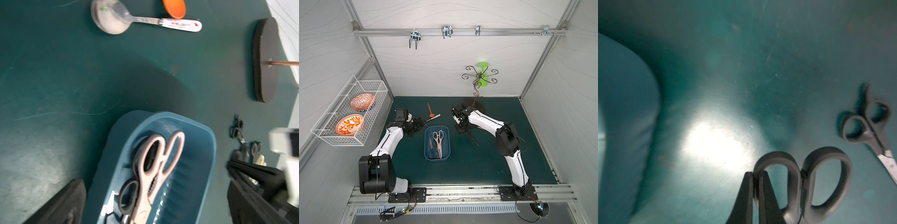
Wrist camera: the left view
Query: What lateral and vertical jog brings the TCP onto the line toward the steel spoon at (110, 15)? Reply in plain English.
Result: 4.9 cm to the left and 8.5 cm up, then it's aligned.
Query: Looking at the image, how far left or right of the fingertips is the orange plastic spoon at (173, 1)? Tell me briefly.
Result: Best guess: 2.2 cm to the right.
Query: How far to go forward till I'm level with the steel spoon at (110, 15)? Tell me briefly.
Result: 12.5 cm from the fingertips.
